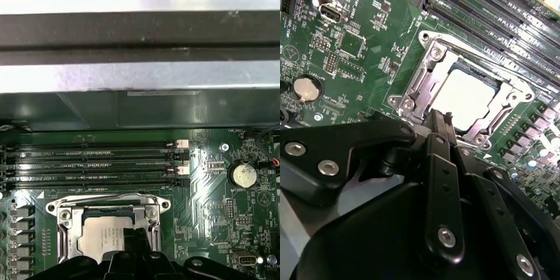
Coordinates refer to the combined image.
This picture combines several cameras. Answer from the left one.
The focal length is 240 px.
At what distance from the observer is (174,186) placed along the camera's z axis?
20.4 centimetres

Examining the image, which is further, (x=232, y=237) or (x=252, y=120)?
(x=232, y=237)

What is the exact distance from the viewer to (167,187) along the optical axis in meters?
0.204

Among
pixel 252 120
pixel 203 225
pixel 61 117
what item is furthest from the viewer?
pixel 203 225

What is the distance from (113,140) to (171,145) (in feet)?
0.159

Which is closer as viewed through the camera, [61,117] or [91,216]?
[61,117]

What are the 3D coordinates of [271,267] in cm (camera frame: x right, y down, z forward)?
(10.9, 10.6, 20.6)

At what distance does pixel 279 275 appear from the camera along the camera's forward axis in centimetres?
20.0

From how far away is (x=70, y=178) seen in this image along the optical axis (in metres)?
0.196

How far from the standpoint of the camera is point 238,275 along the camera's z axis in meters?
0.093

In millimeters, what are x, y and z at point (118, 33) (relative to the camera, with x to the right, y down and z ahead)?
(-5, -24, 55)

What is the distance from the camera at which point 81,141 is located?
7.85 inches

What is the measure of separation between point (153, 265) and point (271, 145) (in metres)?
0.164

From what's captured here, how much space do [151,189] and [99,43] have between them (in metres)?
0.161

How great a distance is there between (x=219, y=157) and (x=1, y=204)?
0.187 m

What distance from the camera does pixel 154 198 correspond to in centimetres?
19.9

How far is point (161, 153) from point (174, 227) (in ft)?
0.206

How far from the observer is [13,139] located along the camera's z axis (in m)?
0.195

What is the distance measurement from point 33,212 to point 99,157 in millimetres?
71

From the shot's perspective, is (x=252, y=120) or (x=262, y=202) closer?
(x=252, y=120)

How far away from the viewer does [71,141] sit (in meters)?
0.199

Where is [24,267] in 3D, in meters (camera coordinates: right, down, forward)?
(-0.091, 0.101, 0.181)

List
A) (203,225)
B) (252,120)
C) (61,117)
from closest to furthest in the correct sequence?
(61,117) < (252,120) < (203,225)
